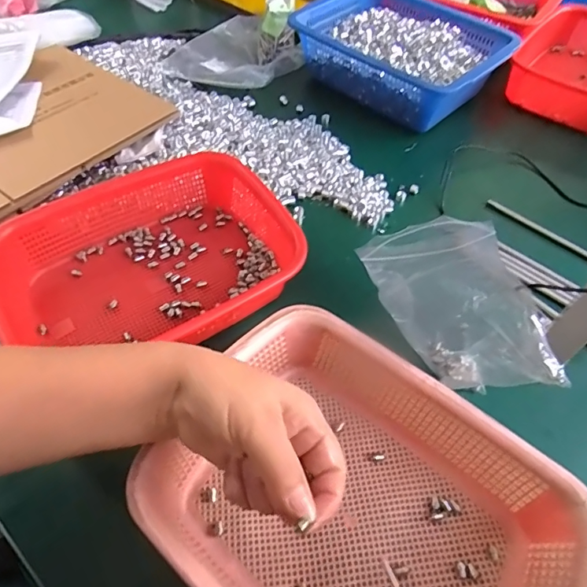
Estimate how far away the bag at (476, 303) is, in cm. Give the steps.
Edges: (356, 250), (568, 386)
True span ~ 23.4 cm
Apparent span = sqrt((568 - 356)**2 + (386 - 250)**2) = 252 px
Focal length ~ 460 px
Distance from the camera = focal length * true span / apparent span = 460 * 23.4 / 252 = 42.7 cm
